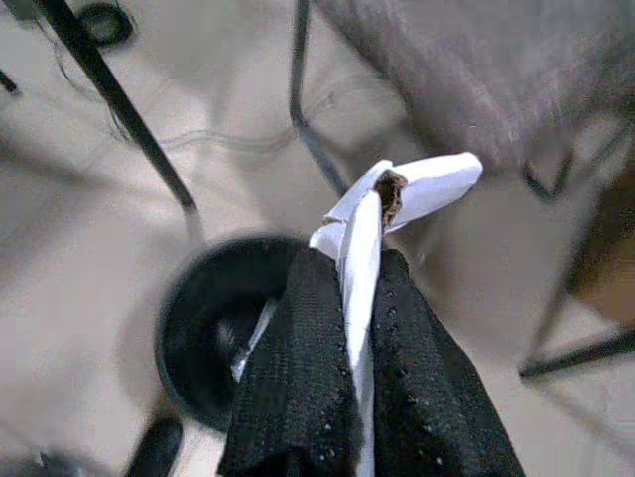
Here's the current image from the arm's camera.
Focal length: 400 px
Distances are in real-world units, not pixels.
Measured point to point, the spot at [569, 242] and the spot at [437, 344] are 854 mm apart.
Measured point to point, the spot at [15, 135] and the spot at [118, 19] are 378 mm apart.
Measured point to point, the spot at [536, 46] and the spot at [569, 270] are 513 mm apart.
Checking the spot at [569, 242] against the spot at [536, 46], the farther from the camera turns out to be the spot at [569, 242].
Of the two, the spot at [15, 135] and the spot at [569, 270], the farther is the spot at [15, 135].
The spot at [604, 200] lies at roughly 804 mm from the camera.
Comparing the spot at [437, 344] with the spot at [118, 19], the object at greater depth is the spot at [118, 19].
